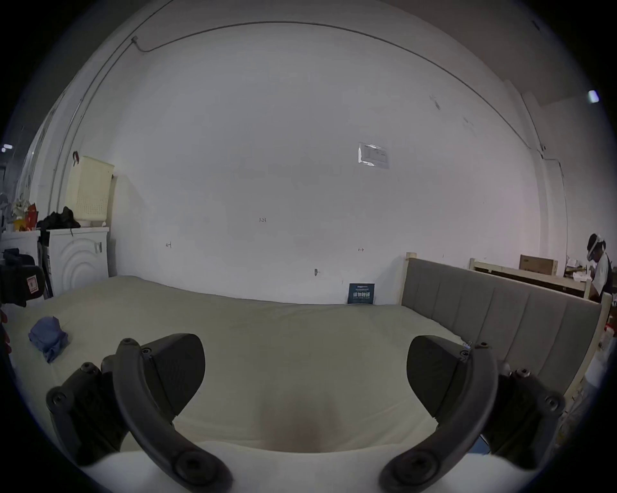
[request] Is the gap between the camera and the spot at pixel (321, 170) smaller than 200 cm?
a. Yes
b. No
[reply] a. Yes
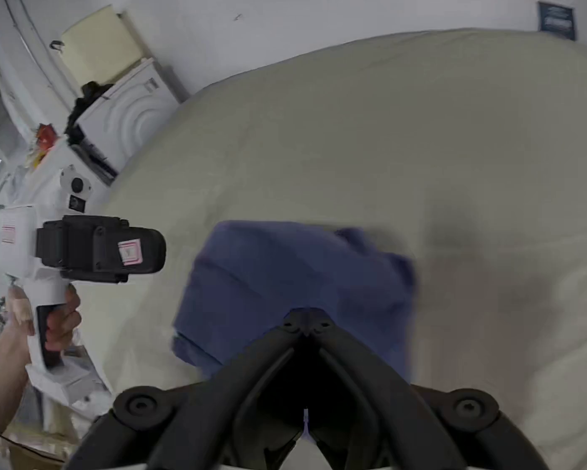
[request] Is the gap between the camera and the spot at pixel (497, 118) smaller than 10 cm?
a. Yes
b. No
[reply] b. No
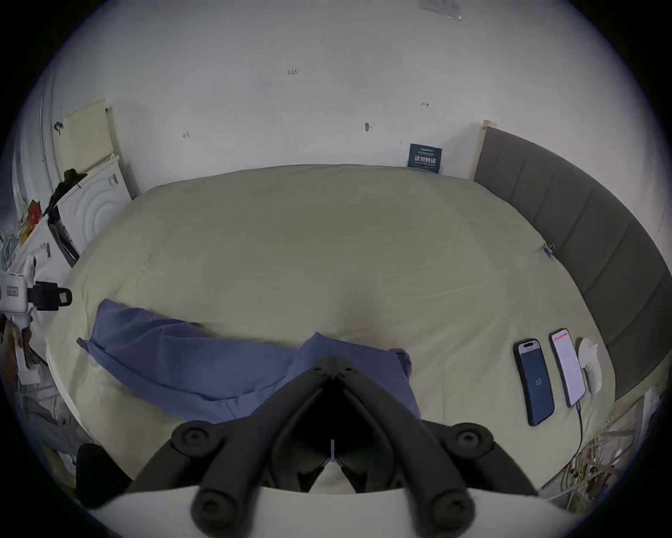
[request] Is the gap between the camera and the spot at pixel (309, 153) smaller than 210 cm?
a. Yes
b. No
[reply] a. Yes
